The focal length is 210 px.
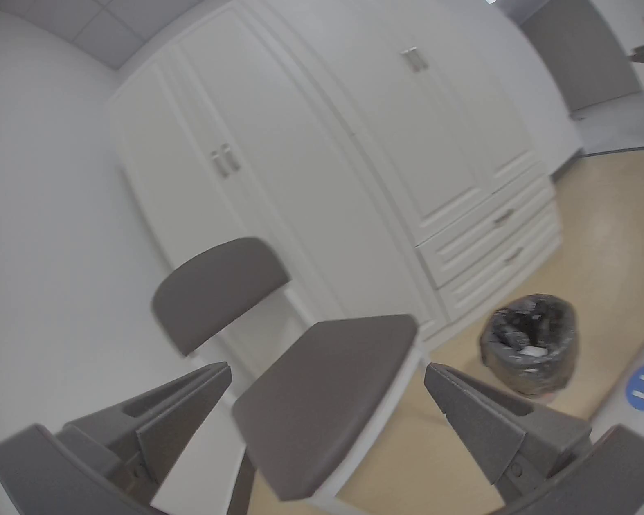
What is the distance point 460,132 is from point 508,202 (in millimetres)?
341

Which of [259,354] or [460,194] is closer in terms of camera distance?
[460,194]

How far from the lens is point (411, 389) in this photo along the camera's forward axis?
2.253 ft

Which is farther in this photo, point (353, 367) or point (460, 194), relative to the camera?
point (460, 194)

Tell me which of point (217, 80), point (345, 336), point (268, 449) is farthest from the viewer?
point (217, 80)

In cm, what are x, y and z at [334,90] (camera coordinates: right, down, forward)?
(4.1, -57.4, 61.6)

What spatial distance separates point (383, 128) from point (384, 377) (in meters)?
0.722

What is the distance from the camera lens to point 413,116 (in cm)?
63.0

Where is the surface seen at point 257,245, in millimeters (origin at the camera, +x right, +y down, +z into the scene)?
(-199, -38, 646)

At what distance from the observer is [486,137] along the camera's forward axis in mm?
635

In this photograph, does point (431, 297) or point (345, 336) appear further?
point (431, 297)

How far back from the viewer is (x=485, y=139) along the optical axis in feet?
2.089

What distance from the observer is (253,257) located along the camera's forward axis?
24.57 inches

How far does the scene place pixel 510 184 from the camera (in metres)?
0.654

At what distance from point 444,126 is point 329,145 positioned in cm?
43.3

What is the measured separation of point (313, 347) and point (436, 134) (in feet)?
2.651

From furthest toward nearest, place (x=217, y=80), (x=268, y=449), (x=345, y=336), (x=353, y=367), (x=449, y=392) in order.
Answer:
1. (x=217, y=80)
2. (x=345, y=336)
3. (x=353, y=367)
4. (x=268, y=449)
5. (x=449, y=392)

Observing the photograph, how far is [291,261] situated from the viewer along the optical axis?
71.6 centimetres

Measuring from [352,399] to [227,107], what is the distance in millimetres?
913

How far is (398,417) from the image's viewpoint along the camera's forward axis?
0.604 metres

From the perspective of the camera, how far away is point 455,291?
29.01 inches

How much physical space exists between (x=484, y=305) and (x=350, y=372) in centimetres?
76.6

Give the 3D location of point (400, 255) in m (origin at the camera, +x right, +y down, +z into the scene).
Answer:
(0.274, -0.010, 0.713)
